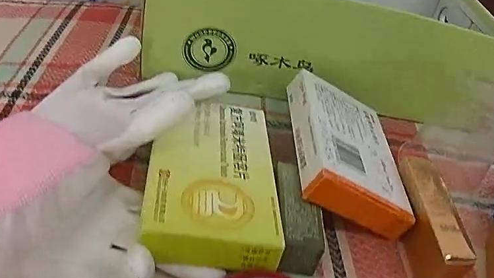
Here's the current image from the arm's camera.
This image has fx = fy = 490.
(1) The green box near [394, 32] stays put while the white glove is moved to it. Is that move closer to the camera or farther from the camera?
Solution: farther
(2) With the gripper camera view in mind, would the yellow-green medicine box near [212, 210] be narrower than 10 centimeters?
Solution: yes
(3) If the white glove stays put, which way does the yellow-green medicine box near [212, 210] go to reach it, right or left?
Solution: left
